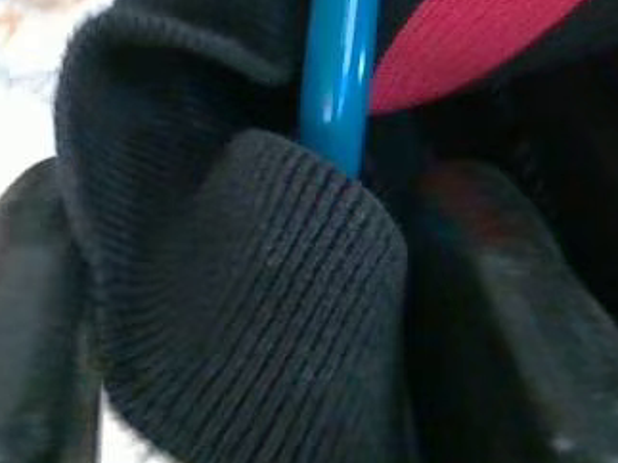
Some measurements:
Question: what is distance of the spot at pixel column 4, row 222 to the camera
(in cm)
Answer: Roughly 7.3cm

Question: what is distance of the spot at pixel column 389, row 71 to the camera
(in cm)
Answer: Roughly 8.8cm

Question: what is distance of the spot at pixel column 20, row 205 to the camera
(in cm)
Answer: Roughly 7.5cm

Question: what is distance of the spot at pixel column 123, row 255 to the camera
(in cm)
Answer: Roughly 6.9cm

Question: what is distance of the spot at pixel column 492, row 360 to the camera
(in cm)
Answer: Roughly 7.0cm

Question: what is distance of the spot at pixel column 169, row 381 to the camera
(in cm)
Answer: Roughly 6.6cm

